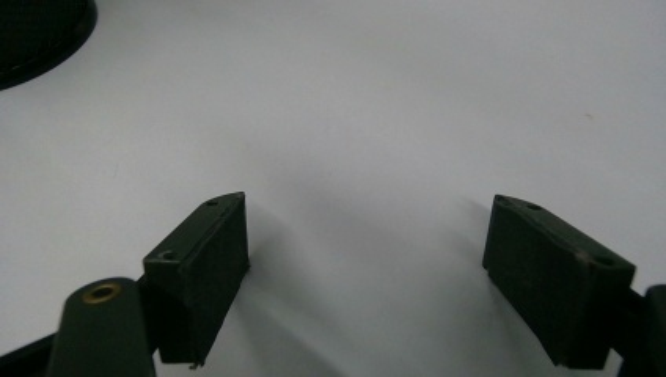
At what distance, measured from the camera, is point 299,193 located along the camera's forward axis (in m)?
0.116

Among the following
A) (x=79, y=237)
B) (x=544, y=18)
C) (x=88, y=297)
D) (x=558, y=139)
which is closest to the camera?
(x=88, y=297)

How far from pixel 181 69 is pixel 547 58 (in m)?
0.159

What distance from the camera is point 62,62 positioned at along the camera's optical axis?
0.146 metres

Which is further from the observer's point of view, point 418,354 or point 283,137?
point 283,137

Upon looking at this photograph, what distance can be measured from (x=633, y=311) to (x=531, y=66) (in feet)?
0.399

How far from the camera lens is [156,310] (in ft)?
0.192

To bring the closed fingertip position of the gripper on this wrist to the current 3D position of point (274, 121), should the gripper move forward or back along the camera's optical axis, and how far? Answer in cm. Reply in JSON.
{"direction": "forward", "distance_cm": 1.8}

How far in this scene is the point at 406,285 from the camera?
0.101 metres

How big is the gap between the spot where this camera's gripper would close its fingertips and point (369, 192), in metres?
0.007

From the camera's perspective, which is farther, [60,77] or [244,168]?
[60,77]

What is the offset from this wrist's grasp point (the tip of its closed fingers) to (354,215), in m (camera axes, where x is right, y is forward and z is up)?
(-0.002, -0.001, -0.003)

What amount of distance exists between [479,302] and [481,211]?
0.030 metres

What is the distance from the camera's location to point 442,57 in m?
0.149

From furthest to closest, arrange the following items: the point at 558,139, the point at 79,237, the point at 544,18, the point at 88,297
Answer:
the point at 544,18, the point at 558,139, the point at 79,237, the point at 88,297

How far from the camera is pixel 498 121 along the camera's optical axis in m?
0.131

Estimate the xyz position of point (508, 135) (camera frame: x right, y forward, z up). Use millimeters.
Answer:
(66, 128, 20)

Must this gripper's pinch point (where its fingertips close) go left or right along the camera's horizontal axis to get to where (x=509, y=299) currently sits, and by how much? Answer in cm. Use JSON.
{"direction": "right", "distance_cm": 3.4}

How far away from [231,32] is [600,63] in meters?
0.165

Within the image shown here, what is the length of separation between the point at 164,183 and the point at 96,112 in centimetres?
4.7

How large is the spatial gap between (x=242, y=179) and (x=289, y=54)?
0.065 metres

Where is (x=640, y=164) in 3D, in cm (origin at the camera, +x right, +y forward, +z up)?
(11.1, 12.2, 0.9)

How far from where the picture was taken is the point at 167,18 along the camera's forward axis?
0.161m

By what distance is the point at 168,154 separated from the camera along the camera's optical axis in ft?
0.404

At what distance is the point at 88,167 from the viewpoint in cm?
12.0

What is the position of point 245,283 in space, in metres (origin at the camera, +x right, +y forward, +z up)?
(-0.026, 0.101, -0.028)

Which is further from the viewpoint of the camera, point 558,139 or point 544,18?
point 544,18
